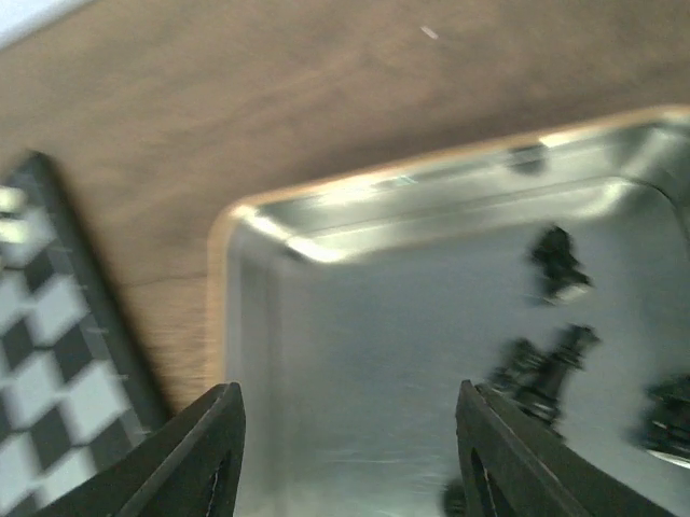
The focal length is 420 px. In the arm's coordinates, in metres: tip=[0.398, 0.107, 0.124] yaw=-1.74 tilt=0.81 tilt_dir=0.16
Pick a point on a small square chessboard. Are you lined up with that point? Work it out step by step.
Small square chessboard: pixel (82, 401)
Where the gripper would land if lowered vertically: (423, 404)
Gap right in the image ≈ -0.181 m
Gap up in the image ≈ 0.000 m
Image right, in the arm's axes = (cos(yaw), sin(yaw)) = (cos(-1.74), sin(-1.74)) = (-0.168, -0.986)
Image up, in the arm's axes = (-sin(yaw), cos(yaw)) = (0.986, -0.168)
Move = gap right × image right + gap up × image up = -0.181 × (-0.168, -0.986) + 0.000 × (0.986, -0.168) = (0.030, 0.178) m
New position = tip + move = (0.398, 0.107) + (0.030, 0.178) = (0.428, 0.285) m
Distance to move = √(0.030² + 0.178²) = 0.181 m
Lined up (within 0.02 m)? 0.181 ≥ 0.02, so no
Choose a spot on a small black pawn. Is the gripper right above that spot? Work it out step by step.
Small black pawn: pixel (537, 399)
Where the gripper would land if lowered vertically: (423, 404)
Gap right in the image ≈ 0.045 m
Gap up in the image ≈ 0.002 m
Image right, in the arm's axes = (cos(yaw), sin(yaw)) = (cos(-1.74), sin(-1.74)) = (-0.168, -0.986)
Image up, in the arm's axes = (-sin(yaw), cos(yaw)) = (0.986, -0.168)
Move = gap right × image right + gap up × image up = 0.045 × (-0.168, -0.986) + 0.002 × (0.986, -0.168) = (-0.006, -0.045) m
New position = tip + move = (0.398, 0.107) + (-0.006, -0.045) = (0.392, 0.062) m
Distance to move = √((-0.006)² + (-0.045)²) = 0.045 m
Lined up (within 0.02 m)? 0.045 ≥ 0.02, so no
